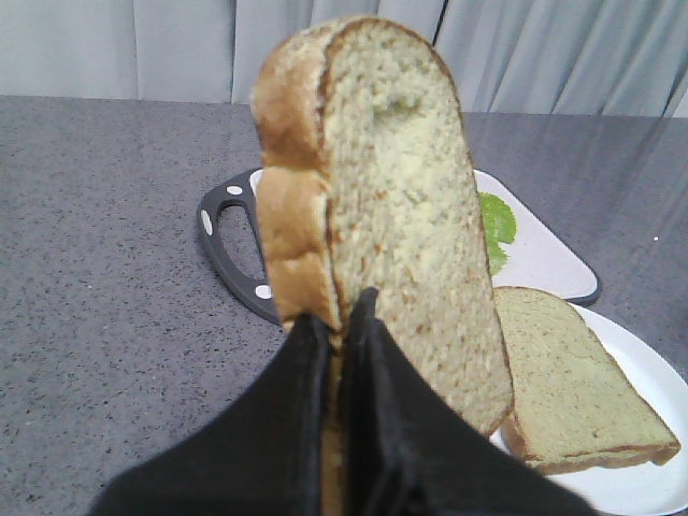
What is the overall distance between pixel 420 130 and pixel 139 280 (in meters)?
0.316

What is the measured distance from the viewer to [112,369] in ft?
1.116

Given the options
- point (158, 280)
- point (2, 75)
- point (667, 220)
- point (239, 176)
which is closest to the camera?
point (158, 280)

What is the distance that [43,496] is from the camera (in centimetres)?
27.2

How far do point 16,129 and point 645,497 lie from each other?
63.6 cm

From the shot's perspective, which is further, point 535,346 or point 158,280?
point 158,280

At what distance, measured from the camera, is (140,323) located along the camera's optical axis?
0.374m

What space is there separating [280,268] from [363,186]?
0.029m

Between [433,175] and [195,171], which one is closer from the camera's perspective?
[433,175]

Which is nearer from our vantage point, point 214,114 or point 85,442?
point 85,442

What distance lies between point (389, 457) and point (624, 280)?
531 mm

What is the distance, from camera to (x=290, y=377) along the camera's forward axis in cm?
9.0

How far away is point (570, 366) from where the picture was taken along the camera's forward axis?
14.83 inches

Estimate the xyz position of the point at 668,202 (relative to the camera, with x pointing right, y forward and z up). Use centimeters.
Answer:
(41.9, 69.0, 4.1)

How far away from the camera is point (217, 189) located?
1.671 ft

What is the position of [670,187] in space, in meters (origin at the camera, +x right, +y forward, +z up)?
(0.446, 0.730, 0.064)

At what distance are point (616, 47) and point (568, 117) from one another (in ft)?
0.426

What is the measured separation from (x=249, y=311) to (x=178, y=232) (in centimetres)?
11.3

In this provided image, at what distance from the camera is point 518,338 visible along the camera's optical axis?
1.263 ft

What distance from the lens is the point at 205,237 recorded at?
0.430 m

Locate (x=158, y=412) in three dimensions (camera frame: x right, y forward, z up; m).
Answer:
(-0.113, 0.321, -0.108)

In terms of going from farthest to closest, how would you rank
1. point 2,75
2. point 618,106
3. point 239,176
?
1. point 618,106
2. point 2,75
3. point 239,176

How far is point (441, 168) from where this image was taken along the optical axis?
0.540 feet
